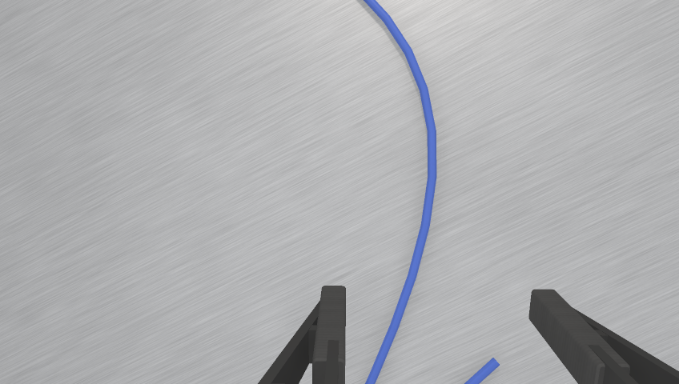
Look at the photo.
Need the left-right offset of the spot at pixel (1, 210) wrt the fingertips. 19.5 cm left
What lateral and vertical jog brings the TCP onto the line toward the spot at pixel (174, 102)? 10.9 cm left, then 5.9 cm up
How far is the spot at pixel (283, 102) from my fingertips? 11.5 cm
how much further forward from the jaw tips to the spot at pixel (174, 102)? 8.5 cm
